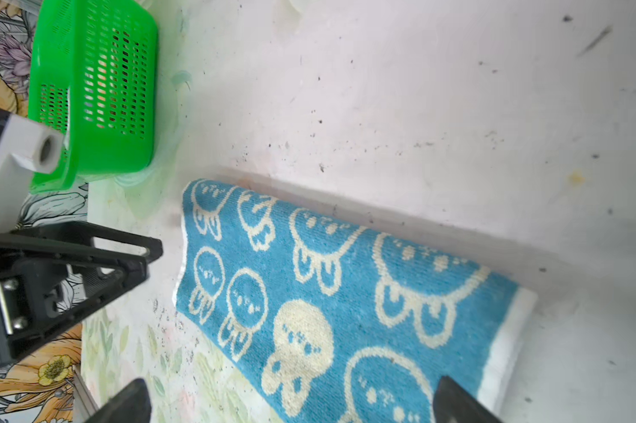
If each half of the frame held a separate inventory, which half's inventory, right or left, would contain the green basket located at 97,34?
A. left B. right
A.
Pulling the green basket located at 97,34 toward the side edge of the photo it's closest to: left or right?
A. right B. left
B.
